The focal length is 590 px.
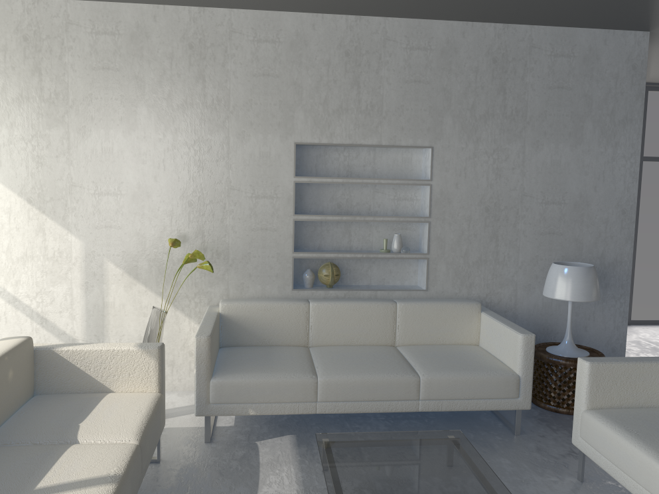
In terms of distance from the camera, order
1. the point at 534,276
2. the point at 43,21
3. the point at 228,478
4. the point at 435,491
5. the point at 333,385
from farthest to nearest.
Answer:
the point at 534,276 → the point at 43,21 → the point at 333,385 → the point at 228,478 → the point at 435,491

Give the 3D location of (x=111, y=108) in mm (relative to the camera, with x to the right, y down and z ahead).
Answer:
(-1375, -876, 3704)

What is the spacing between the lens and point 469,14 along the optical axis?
3.75m

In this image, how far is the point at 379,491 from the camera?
235cm

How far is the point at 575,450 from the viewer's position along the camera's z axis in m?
3.19

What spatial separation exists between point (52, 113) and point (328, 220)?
1.87 metres

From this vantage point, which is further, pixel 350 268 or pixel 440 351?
pixel 350 268

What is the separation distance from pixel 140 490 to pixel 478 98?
3.10 meters

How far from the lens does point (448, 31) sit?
3896 mm

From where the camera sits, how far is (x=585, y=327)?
13.9 ft

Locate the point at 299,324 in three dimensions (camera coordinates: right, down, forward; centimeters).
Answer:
(-19, 49, 375)

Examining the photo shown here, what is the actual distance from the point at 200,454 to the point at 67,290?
1505 millimetres

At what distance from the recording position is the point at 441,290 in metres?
4.08

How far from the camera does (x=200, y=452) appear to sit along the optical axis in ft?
10.0

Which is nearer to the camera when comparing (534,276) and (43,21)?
(43,21)

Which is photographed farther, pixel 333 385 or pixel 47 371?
pixel 333 385

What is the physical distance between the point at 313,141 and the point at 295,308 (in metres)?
1.10

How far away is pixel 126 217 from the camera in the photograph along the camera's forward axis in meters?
3.79

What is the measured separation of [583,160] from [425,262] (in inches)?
51.6

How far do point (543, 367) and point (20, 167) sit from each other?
3548 mm

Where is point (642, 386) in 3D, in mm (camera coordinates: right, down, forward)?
(1494, 670, 2826)

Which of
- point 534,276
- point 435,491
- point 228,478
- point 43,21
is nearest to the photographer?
point 435,491

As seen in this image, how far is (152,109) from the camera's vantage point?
3.73 metres
